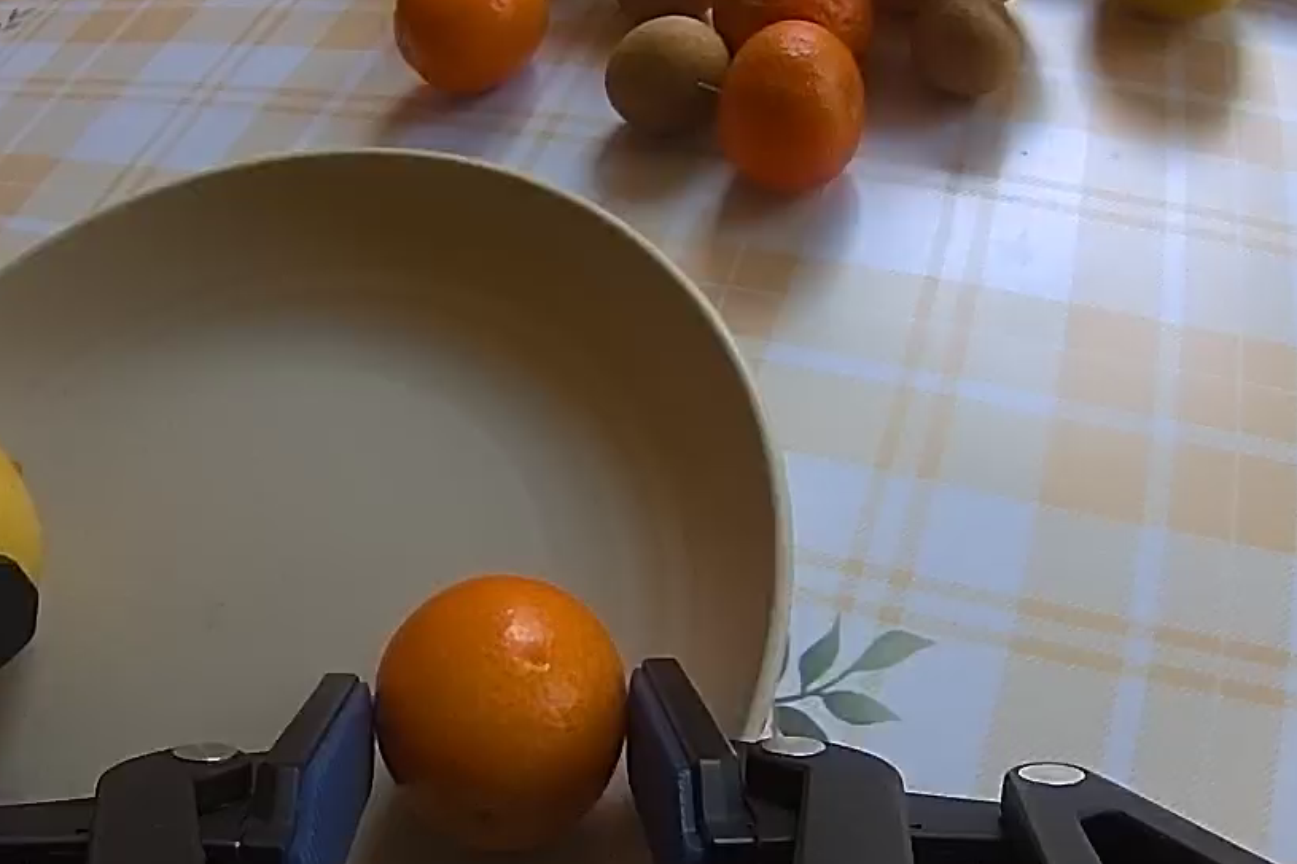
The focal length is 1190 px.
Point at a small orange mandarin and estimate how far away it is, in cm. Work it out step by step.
Position in the image: (505, 710)
Edges: (501, 575), (501, 852)
Span in pixels = 852 − 575 = 277 px
True span ≈ 3.3 cm
Depth = focal length × true span ÷ span in pixels = 1190 × 3.3 ÷ 277 = 14.2 cm
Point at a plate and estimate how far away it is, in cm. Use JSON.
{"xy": [306, 328], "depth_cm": 24.7}
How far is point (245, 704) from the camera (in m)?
0.20
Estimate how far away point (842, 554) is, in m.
0.20
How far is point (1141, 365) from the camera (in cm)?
20.4
